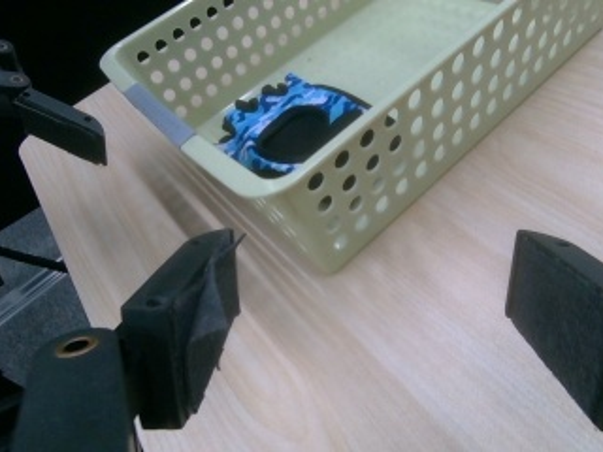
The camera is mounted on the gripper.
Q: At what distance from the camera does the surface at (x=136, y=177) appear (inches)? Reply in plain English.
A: Estimated at 13 inches.
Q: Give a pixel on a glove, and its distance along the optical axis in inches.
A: (x=279, y=127), 11 inches
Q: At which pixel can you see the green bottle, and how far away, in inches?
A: I can't answer that: there isn't a green bottle in the photo.
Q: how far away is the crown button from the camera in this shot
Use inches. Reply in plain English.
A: I'd need a view that shows the crown button, and this one doesn't.
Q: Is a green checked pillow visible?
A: nope
